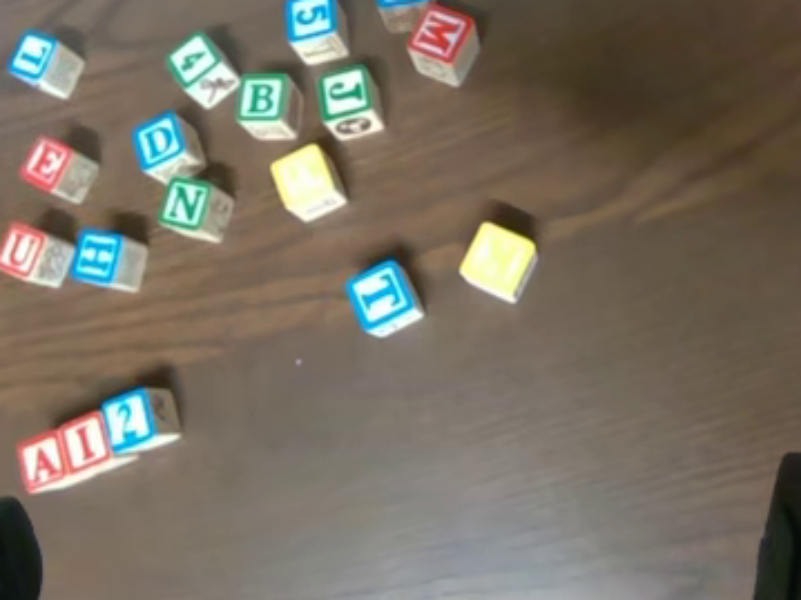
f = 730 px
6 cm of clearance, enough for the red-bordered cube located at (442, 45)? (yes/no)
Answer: yes
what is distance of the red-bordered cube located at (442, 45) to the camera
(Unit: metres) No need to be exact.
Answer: 0.40 m
